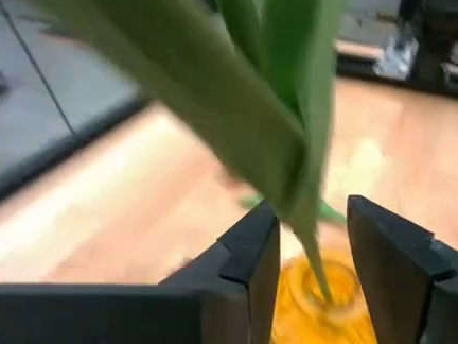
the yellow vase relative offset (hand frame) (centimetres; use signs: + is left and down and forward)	[-0.6, +7.8, +3.3]
